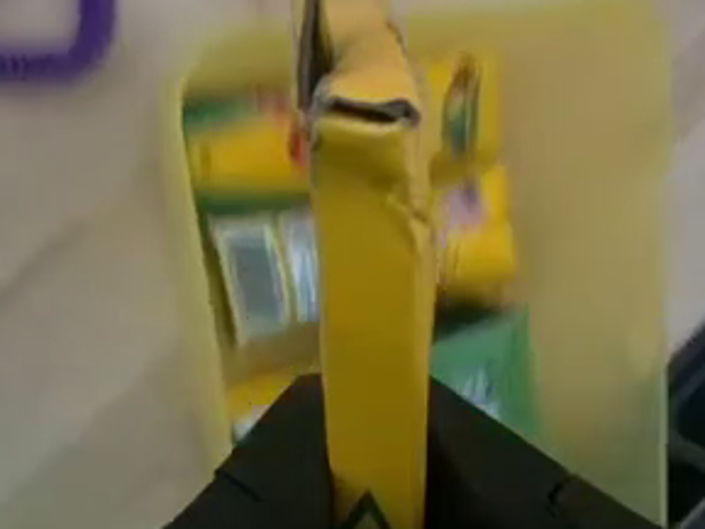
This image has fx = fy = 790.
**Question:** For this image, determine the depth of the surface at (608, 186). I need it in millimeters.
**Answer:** About 228 mm.

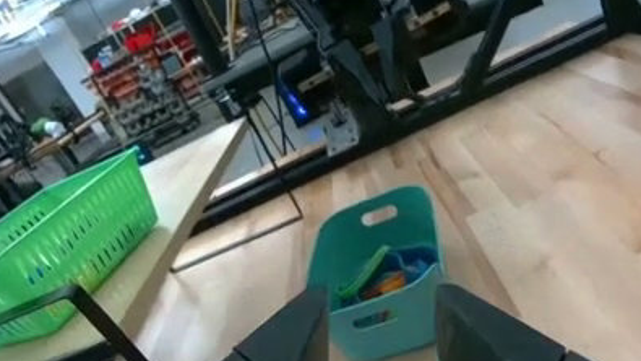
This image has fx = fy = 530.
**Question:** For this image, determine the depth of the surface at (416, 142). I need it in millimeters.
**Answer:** About 724 mm.

